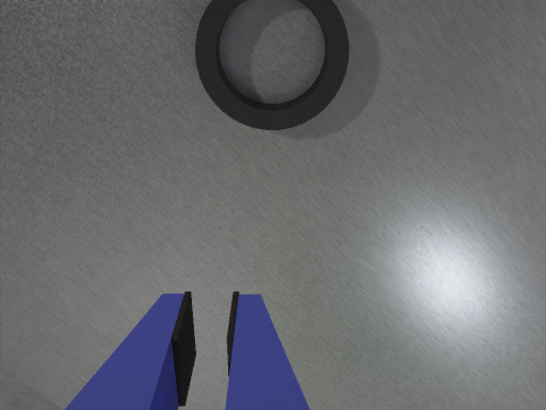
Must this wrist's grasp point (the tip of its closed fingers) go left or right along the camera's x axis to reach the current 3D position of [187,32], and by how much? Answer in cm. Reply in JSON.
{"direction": "left", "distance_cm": 4.8}

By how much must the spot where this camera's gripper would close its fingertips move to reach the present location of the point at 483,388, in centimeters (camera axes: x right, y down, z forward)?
(21.9, 15.2, 37.0)

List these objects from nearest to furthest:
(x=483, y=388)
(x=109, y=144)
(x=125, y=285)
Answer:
(x=109, y=144) → (x=125, y=285) → (x=483, y=388)

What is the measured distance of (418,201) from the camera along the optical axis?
0.400m

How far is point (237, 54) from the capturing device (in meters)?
0.354

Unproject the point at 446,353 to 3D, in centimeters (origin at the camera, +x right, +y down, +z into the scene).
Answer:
(16.3, 14.0, 46.2)

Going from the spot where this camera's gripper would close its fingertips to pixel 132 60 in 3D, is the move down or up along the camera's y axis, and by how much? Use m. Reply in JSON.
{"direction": "up", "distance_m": 0.131}

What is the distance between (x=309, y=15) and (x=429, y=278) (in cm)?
24.1

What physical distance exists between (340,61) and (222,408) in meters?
0.352

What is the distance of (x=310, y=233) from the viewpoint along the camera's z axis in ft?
1.349

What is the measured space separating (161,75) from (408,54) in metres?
0.180

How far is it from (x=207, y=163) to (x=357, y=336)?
21.3cm

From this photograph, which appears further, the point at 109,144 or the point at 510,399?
the point at 510,399

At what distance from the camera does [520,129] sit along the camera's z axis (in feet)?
1.233

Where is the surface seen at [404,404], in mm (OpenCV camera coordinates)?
(131, 197, 487)

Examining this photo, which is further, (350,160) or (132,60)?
(350,160)

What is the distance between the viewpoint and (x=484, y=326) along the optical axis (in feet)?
1.474

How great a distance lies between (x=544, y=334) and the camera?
1.486 ft

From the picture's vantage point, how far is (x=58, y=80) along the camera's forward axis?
361 millimetres

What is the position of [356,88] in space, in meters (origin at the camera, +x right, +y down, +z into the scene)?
(0.062, -0.086, 0.363)

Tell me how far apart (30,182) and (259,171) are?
0.184 m

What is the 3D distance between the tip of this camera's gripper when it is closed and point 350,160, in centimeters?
29.3

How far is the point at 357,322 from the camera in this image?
1.469ft

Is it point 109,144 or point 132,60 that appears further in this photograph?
point 109,144

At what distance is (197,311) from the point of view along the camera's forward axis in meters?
0.443

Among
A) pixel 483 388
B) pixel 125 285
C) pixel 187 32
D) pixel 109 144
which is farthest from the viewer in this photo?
pixel 483 388

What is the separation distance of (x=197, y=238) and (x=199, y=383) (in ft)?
0.520
